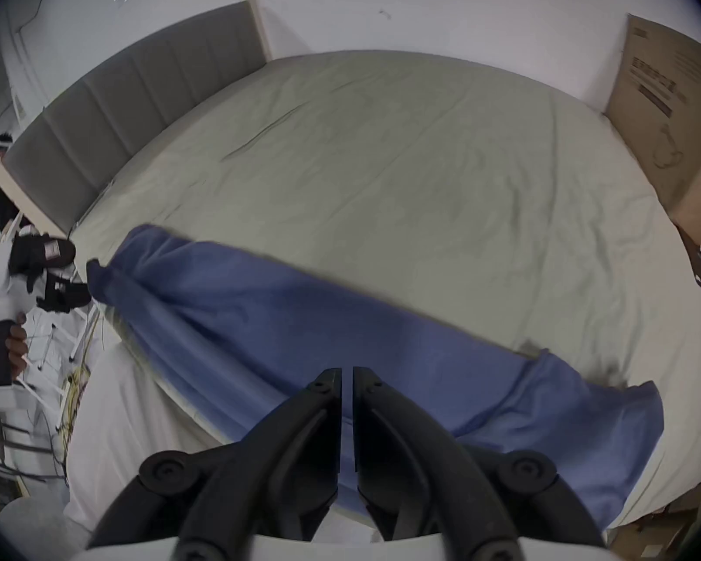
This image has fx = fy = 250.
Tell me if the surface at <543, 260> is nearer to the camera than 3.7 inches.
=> No
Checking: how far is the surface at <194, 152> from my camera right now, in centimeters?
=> It's roughly 40.4 centimeters from the lens.
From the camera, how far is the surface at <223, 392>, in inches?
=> I'd estimate 7.0 inches.
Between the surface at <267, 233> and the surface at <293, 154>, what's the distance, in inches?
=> My estimate is 6.1 inches.
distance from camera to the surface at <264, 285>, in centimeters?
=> It's about 22.1 centimeters away.
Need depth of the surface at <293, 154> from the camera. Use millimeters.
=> Maybe 337 millimeters.
